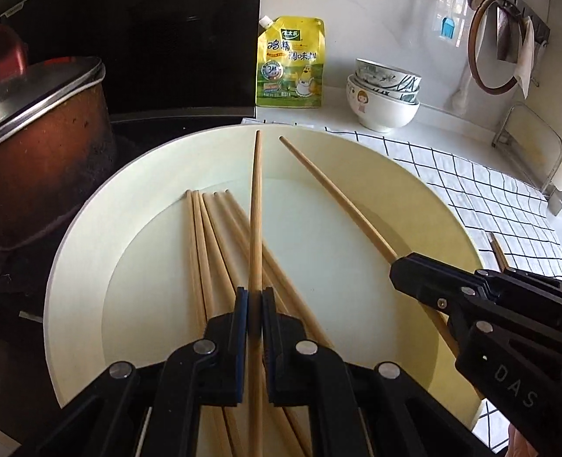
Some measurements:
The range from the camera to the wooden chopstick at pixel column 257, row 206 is 15.7 centimeters.
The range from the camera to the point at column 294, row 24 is 36.8 centimeters.
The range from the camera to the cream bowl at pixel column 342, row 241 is 22.4 centimeters.
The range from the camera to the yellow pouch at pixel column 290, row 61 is 40.4 centimeters.
